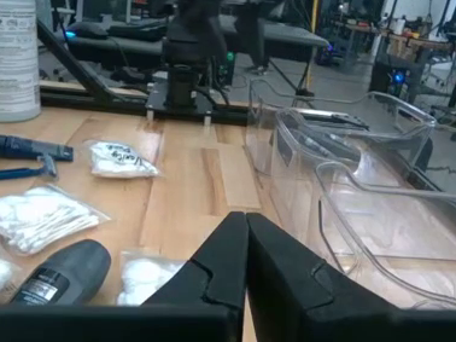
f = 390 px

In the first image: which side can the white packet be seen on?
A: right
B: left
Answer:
B
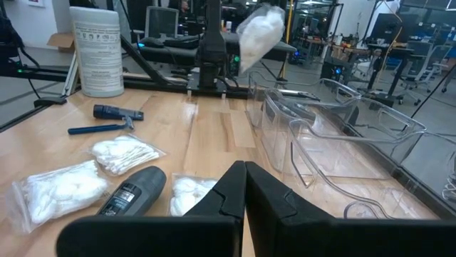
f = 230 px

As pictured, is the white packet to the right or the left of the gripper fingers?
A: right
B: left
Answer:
B
